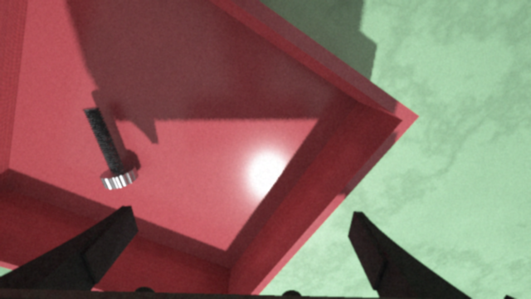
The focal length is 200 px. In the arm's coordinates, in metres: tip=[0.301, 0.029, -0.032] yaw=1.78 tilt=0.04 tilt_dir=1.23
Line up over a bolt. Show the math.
Bolt: at (109, 152)
Where the gripper would land: (247, 172)
Gap right in the image ≈ -0.083 m
Gap up in the image ≈ 0.021 m
Image right, in the arm's axes = (cos(yaw), sin(yaw)) = (cos(1.78), sin(1.78)) = (-0.208, 0.978)
Image up, in the arm's axes = (-sin(yaw), cos(yaw)) = (-0.978, -0.208)
Move = gap right × image right + gap up × image up = -0.083 × (-0.208, 0.978) + 0.021 × (-0.978, -0.208) = (-0.003, -0.086) m
Goal = tip + move = (0.301, 0.029) + (-0.003, -0.086) = (0.298, -0.057) m
Distance to move = √((-0.003)² + (-0.086)²) = 0.086 m
Lined up before the move (within 0.02 m)? 0.086 ≥ 0.02, so no
